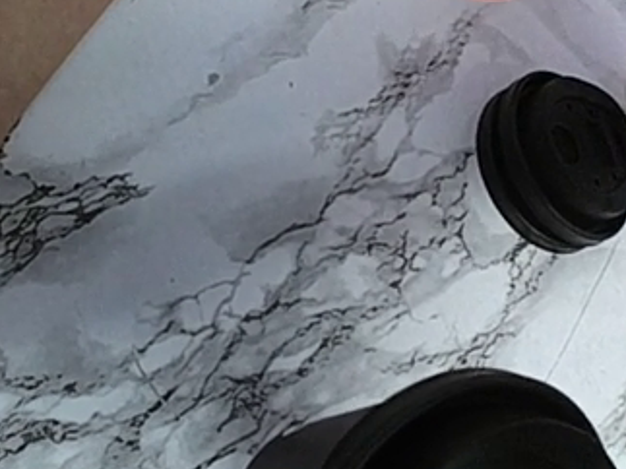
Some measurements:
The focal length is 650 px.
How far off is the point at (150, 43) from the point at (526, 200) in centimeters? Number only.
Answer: 17.5
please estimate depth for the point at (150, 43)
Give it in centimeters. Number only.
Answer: 25.5
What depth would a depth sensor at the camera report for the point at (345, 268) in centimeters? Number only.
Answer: 26.1
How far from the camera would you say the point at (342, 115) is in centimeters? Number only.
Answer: 27.9
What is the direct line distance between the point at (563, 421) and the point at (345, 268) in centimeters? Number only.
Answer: 13.7
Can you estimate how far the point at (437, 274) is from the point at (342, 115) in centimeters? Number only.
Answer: 7.9
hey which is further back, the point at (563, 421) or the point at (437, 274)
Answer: point at (437, 274)
